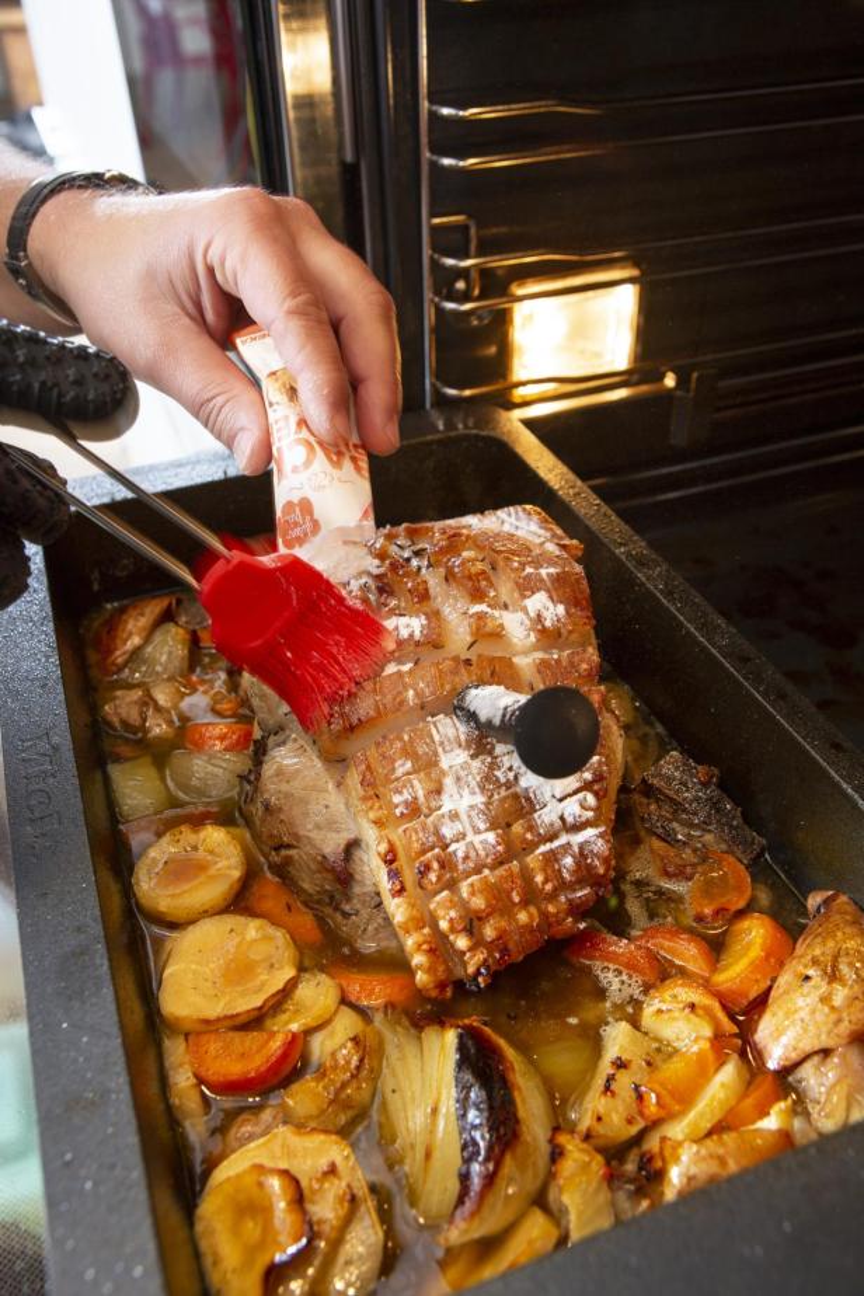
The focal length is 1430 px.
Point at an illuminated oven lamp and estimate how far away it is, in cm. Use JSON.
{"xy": [572, 327], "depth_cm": 89.5}
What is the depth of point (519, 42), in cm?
75.8
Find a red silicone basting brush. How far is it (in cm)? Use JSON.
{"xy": [293, 630], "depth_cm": 60.1}
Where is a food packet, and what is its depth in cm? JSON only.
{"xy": [310, 473], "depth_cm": 61.9}
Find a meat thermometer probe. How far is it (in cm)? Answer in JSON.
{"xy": [535, 725], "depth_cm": 50.3}
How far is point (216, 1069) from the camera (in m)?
0.551
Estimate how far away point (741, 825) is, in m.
0.647
